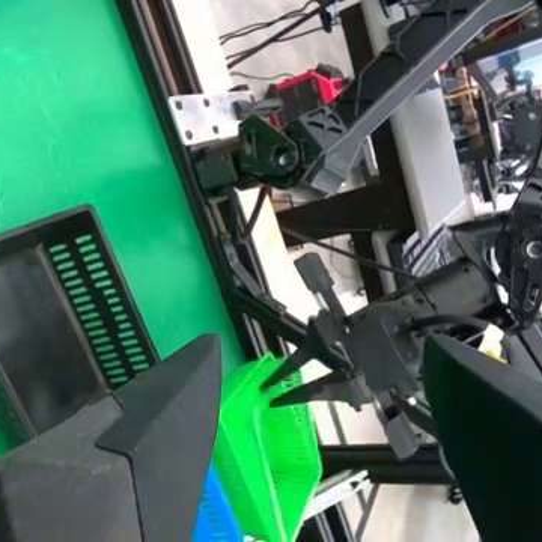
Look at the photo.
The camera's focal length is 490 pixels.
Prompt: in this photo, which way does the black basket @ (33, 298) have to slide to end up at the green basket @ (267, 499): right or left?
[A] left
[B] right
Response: B

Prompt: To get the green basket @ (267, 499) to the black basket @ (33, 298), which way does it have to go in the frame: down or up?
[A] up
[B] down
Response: A

